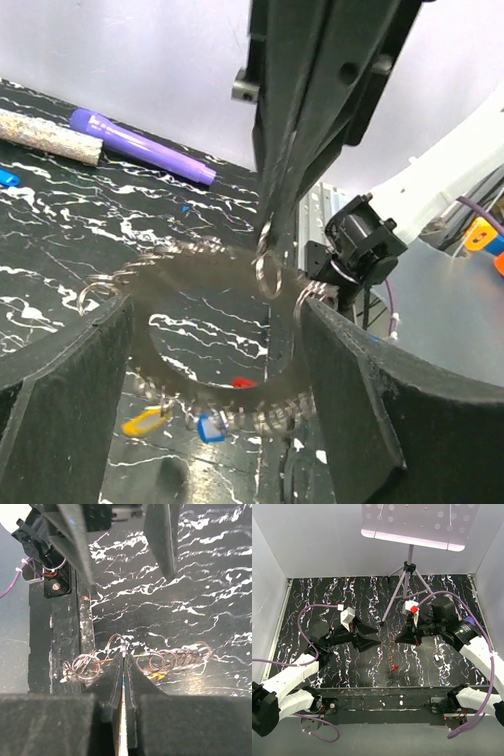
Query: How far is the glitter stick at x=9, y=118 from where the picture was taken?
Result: About 541 millimetres
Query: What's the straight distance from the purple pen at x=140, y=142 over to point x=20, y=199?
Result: About 203 millimetres
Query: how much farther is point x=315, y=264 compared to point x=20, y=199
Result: About 121 millimetres
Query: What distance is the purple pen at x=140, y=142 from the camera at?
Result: About 624 millimetres
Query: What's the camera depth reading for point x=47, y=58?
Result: About 676 millimetres
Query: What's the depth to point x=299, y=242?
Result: About 653 millimetres
